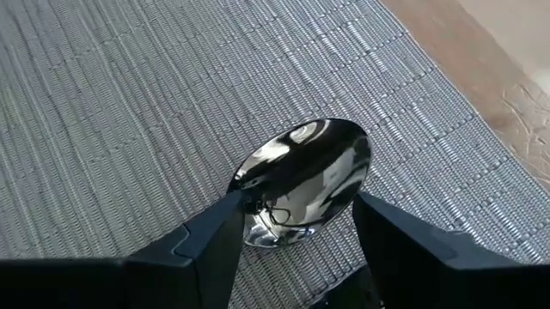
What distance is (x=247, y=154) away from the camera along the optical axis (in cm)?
12.9

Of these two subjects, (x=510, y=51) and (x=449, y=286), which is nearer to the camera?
(x=449, y=286)

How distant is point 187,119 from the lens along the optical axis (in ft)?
0.44

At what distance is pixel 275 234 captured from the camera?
0.11 metres

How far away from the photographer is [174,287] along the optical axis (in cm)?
4.7

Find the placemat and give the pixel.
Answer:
(130, 112)

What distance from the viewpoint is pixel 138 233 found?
119 millimetres

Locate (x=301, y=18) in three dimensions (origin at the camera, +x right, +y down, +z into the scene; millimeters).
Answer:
(15, -73, 148)

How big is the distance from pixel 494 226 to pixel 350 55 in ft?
0.34

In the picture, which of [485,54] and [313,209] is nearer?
[313,209]

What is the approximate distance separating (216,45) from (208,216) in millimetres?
98

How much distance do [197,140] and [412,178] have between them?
101mm

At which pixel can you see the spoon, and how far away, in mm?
(301, 181), 112 mm

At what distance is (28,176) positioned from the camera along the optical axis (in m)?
0.12

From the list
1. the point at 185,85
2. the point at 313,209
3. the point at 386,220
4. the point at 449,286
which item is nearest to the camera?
the point at 449,286

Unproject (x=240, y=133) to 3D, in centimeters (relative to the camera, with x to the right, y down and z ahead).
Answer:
(-1.6, -1.0, 13.2)

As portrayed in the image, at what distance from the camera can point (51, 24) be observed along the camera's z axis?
0.15 meters

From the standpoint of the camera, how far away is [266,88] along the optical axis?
0.14 metres

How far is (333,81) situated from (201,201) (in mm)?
85
